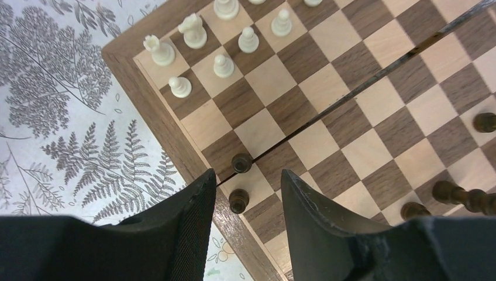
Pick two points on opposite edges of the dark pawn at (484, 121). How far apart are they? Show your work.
True span ≈ 1.4 cm
Opposite edges: (484, 113), (484, 132)
Span in pixels = 132 - 113 = 19 px
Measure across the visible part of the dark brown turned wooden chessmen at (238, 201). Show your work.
True span ≈ 1.4 cm
Opposite edges: (229, 201), (248, 201)
Span in pixels = 248 - 229 = 19 px
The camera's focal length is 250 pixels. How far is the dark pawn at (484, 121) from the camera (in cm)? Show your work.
Distance from the camera = focal length · true span / span in pixels = 250 · 1.4 / 19 = 18.4 cm
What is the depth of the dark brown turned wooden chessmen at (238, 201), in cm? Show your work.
Distance from the camera = focal length · true span / span in pixels = 250 · 1.4 / 19 = 18.4 cm
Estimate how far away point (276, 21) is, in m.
0.187
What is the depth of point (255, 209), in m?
0.200
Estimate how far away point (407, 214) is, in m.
0.195
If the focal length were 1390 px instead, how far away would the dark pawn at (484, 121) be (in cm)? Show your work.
Distance from the camera = focal length · true span / span in pixels = 1390 · 1.4 / 19 = 102.4 cm
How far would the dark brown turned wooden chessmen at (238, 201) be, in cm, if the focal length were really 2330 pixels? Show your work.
Distance from the camera = focal length · true span / span in pixels = 2330 · 1.4 / 19 = 171.7 cm
